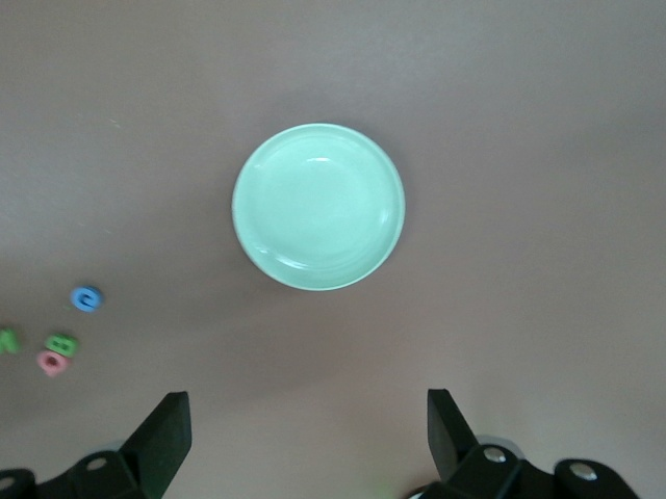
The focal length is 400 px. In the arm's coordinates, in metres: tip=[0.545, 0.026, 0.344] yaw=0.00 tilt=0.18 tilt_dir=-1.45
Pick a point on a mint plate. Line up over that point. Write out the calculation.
Mint plate: at (318, 206)
Spot straight below the gripper: (317, 217)
Error right in the picture: about 0.003 m
Error up in the picture: about 0.014 m
Picture right, in the arm's axes = (cos(yaw), sin(yaw)) = (cos(0.00), sin(0.00)) = (1.000, 0.000)
Picture up, in the arm's axes = (-sin(yaw), cos(yaw)) = (0.000, 1.000)
Move = error right * picture right + error up * picture up = 0.003 * (1.000, 0.000) + 0.014 * (0.000, 1.000) = (0.003, 0.014) m
Target = tip + move = (0.545, 0.026) + (0.003, 0.014) = (0.548, 0.040) m
Distance to move = sqrt(0.003^2 + 0.014^2) = 0.014 m
Lined up to begin with (within 0.02 m)? 0.014 < 0.02, so yes
